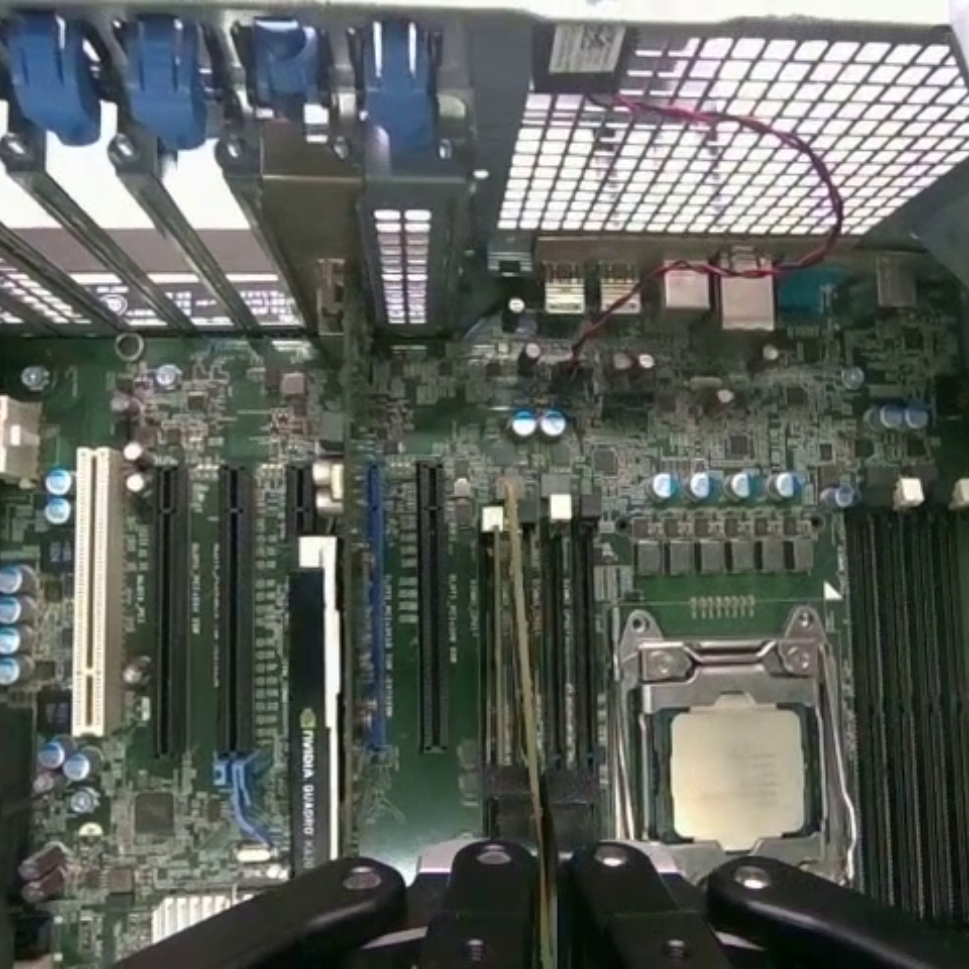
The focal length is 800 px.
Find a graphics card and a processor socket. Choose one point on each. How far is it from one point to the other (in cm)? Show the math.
Graphics card: at (311, 687), depth ≈ 18.5 cm
Processor socket: at (737, 768), depth ≈ 25.3 cm
Difference in the image plane ≈ 12.7 cm
Depth difference = 25.3 - 18.5 = 6.8 cm
Distance = √(difference in the image plane² + depth difference²) = √(12.7² + 6.8²) = 14.4 cm
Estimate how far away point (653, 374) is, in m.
0.268
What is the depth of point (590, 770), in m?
0.252
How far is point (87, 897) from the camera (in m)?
0.242
